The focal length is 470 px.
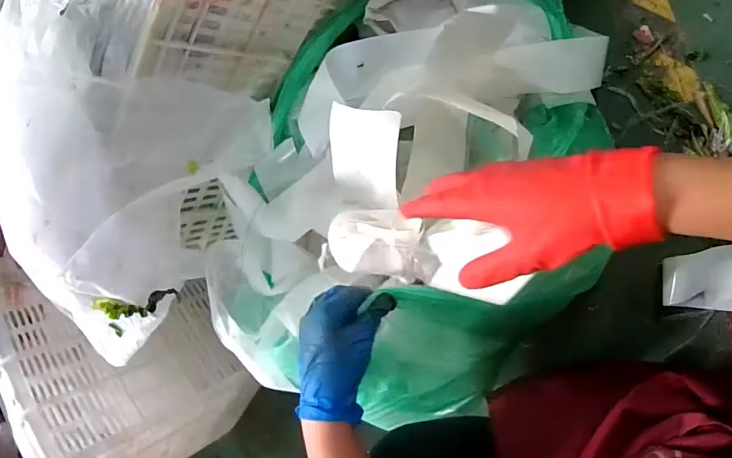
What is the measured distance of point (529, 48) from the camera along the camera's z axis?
446 millimetres

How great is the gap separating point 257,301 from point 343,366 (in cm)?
27.5

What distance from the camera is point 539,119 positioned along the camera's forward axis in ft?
1.52

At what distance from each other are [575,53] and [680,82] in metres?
0.18

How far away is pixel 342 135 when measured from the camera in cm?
40.9

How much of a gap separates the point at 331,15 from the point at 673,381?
0.61 meters

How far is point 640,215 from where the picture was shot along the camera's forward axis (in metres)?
0.20

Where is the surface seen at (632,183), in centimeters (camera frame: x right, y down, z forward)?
(13.2, -2.2, 20.7)

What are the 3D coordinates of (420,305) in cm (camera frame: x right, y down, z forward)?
(5.2, 7.4, 45.1)

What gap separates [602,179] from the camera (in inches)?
8.70

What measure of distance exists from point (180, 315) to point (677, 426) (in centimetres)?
87.8

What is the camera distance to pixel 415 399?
47.9 centimetres

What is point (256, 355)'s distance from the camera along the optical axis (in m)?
0.56

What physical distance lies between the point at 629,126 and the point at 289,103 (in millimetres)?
445

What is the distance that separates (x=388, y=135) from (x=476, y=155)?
119mm

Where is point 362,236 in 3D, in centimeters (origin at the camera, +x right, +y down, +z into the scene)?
(-0.3, 0.7, 43.2)

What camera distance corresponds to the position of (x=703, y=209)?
0.20 m

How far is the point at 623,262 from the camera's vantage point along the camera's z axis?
1.804ft
